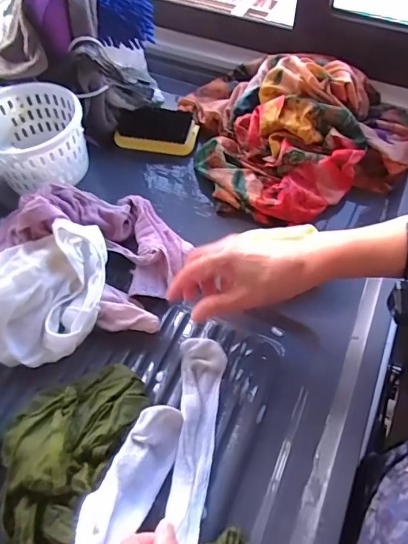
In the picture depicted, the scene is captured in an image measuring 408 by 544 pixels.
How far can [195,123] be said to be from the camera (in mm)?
646

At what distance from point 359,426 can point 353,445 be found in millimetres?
20

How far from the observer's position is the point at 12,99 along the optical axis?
588 millimetres

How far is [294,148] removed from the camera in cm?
54.6

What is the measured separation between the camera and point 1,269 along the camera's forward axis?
473mm

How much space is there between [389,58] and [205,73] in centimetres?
28.9

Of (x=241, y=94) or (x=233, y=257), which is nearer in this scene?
(x=233, y=257)

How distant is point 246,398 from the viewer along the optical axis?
0.458m

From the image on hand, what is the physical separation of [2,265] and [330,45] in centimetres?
55.6

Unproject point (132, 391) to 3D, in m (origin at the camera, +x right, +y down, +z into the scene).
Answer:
(-0.070, 0.116, 0.446)

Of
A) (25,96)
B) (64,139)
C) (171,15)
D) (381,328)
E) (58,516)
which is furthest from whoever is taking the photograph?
(171,15)

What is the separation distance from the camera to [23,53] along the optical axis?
0.562 metres

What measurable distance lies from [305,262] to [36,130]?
0.459m

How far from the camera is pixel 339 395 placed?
18.24 inches

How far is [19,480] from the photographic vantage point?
0.388m

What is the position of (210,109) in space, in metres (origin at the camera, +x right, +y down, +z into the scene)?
(0.010, -0.241, 0.635)

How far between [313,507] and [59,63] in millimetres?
578

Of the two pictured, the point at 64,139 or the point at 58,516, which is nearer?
the point at 58,516

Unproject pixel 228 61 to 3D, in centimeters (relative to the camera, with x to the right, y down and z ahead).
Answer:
(4.1, -35.0, 70.4)

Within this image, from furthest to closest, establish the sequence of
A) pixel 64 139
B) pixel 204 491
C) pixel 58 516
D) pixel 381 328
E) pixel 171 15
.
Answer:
pixel 171 15 > pixel 64 139 > pixel 381 328 > pixel 204 491 > pixel 58 516

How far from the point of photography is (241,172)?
573 mm

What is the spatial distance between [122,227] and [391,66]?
45.6 cm

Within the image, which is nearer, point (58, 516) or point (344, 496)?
point (58, 516)
